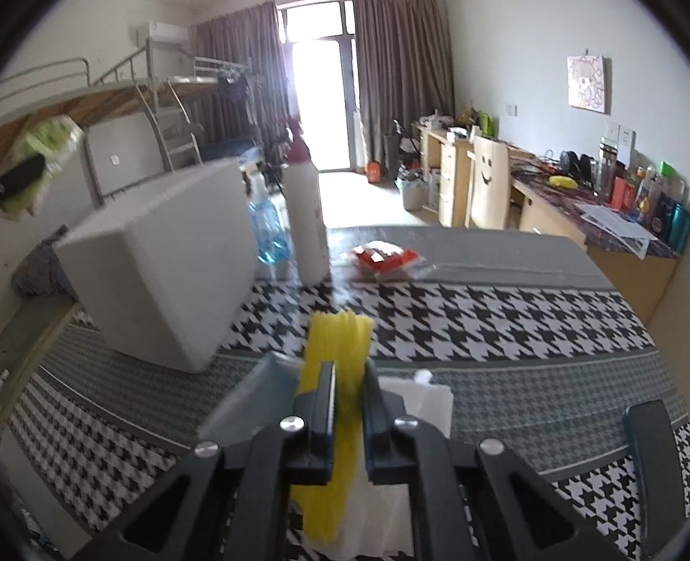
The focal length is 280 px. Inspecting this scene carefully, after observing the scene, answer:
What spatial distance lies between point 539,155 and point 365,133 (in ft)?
7.704

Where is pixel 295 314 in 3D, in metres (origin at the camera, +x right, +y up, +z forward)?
(-0.054, -0.037, 0.302)

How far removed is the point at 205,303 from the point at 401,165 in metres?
3.108

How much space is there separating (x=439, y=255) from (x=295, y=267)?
20.0cm

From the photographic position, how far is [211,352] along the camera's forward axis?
0.246 meters

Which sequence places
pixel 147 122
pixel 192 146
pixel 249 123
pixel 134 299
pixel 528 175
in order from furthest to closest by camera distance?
1. pixel 249 123
2. pixel 147 122
3. pixel 192 146
4. pixel 528 175
5. pixel 134 299

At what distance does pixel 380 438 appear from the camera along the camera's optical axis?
6.7 cm

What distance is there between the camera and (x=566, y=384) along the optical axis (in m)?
0.188

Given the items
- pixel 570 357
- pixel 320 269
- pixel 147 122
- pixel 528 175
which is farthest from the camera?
pixel 147 122

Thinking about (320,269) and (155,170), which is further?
(155,170)

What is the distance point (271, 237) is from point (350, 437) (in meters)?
0.327

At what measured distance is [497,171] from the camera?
85.2 cm

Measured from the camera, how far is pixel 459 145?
142.5 cm

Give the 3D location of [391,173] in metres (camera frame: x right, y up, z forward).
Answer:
(0.531, 1.252, 3.087)

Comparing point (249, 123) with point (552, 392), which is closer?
point (552, 392)

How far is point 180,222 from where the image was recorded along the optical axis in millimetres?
196

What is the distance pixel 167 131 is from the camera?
1554mm

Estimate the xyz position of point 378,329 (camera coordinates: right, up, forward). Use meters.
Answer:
(0.033, -0.048, 0.274)

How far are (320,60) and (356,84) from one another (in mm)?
614

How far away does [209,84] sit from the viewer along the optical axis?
202.2 centimetres

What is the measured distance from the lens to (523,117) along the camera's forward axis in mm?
1380

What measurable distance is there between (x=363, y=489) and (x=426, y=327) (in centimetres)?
17.9
